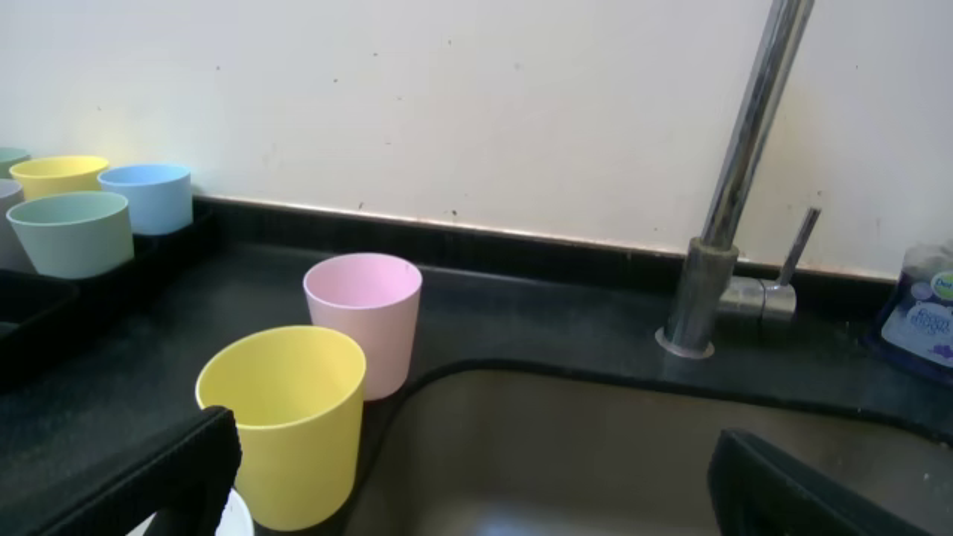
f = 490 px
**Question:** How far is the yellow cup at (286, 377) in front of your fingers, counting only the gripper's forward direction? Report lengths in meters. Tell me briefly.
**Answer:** 0.137 m in the pointing direction.

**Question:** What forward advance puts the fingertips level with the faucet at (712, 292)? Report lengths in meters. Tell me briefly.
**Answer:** Approx. 0.261 m.

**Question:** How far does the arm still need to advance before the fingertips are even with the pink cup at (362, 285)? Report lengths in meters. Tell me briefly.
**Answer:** 0.233 m along the approach axis.

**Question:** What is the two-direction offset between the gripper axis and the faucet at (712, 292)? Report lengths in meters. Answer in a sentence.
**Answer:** You'd move 0.183 m right and 0.122 m down.

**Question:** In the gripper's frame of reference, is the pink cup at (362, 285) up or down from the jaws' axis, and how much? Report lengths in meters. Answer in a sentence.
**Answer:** The gripper should go 0.102 m down.

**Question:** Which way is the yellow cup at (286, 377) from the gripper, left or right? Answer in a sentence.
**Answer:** Pretty sure it's left.

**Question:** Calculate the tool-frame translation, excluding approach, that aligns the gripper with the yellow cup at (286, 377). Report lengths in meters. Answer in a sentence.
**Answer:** It's 0.108 m left and 0.107 m down.

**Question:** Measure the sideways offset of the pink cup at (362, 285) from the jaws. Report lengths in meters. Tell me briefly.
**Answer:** From here, 0.085 m left.

